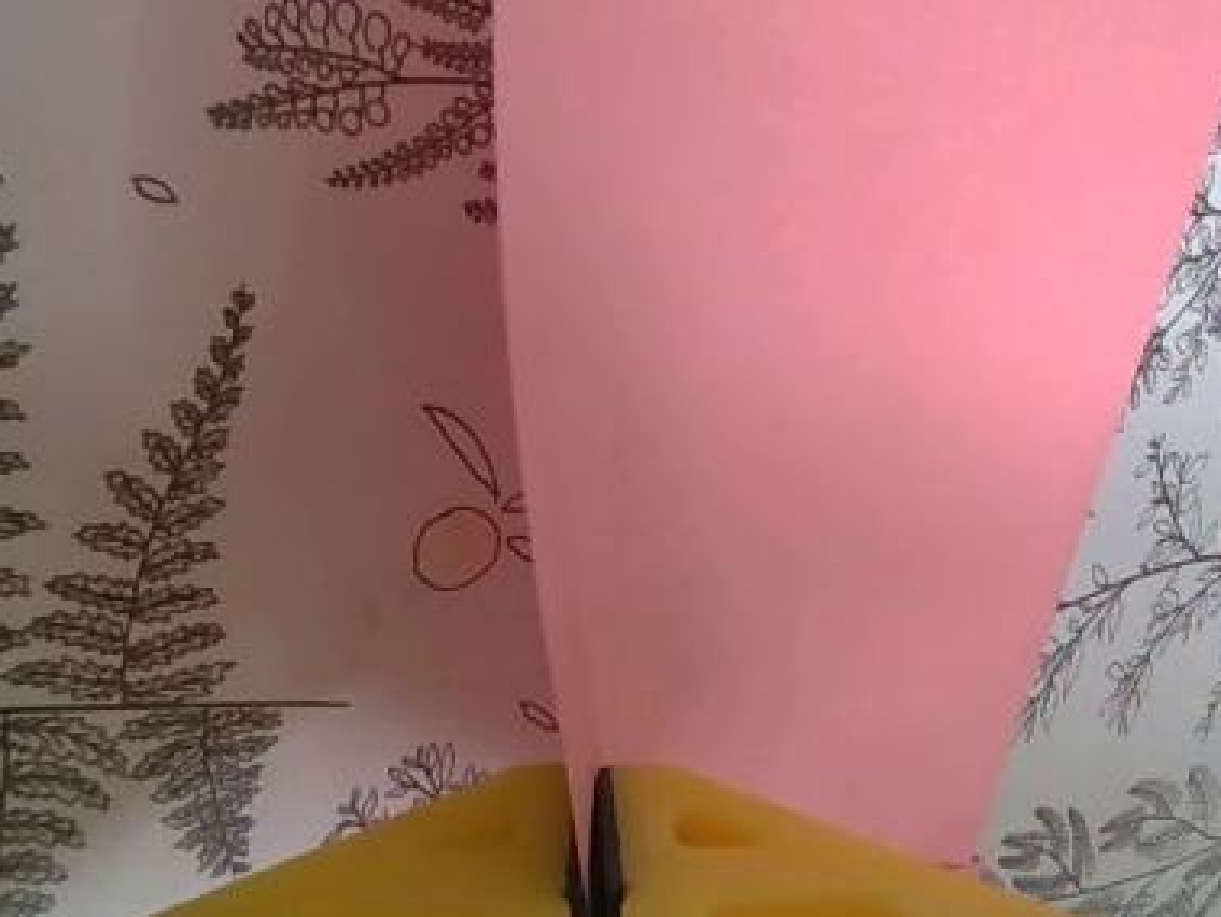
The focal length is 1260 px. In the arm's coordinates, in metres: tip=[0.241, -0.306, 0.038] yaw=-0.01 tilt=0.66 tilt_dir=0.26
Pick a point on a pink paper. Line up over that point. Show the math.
Pink paper: at (867, 72)
Spot straight below the gripper: (432, 682)
Offset right in the image ≈ 0.044 m
Offset up in the image ≈ 0.051 m
Image right, in the arm's axes = (cos(yaw), sin(yaw)) = (cos(-0.01), sin(-0.01)) = (1.000, -0.010)
Image up, in the arm's axes = (-sin(yaw), cos(yaw)) = (0.010, 1.000)
Move = offset right × image right + offset up × image up = 0.044 × (1.000, -0.010) + 0.051 × (0.010, 1.000) = (0.045, 0.051) m
Goal = tip + move = (0.241, -0.306) + (0.045, 0.051) = (0.286, -0.255) m
Distance to move = √(0.045² + 0.051²) = 0.068 m
Lined up already (within 0.02 m)? 0.068 ≥ 0.02, so no
